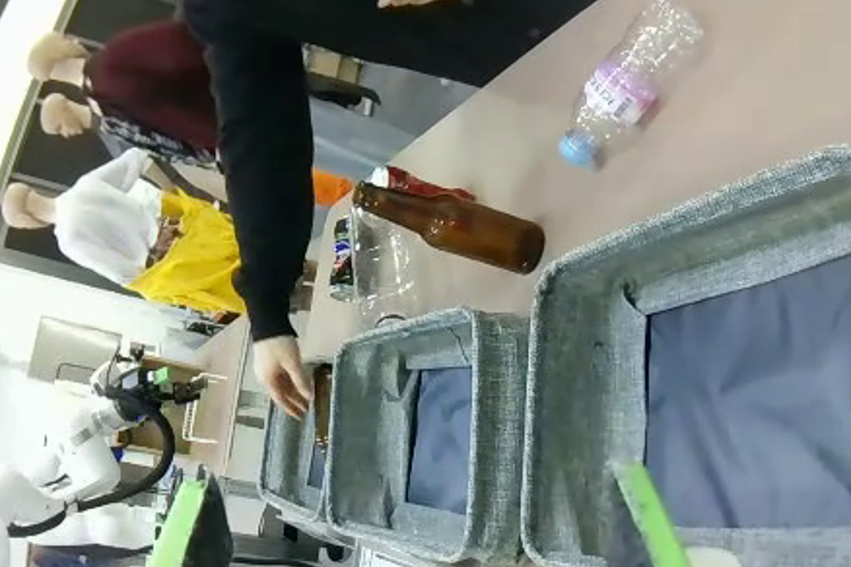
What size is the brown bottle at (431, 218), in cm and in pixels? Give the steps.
Physical size ~ 19.4 cm
Edge pixels: (353, 194), (541, 252)
Size in pixels = sqrt((541 - 353)**2 + (252 - 194)**2) = 197 px
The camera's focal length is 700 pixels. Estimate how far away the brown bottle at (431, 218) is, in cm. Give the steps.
Distance = focal length * physical size / size in pixels = 700 * 19.4 / 197 = 68.9 cm
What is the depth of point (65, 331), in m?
6.08
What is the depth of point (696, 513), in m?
0.43
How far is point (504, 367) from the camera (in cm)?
58.4
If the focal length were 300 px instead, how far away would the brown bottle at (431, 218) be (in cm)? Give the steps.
Distance = focal length * physical size / size in pixels = 300 * 19.4 / 197 = 29.5 cm
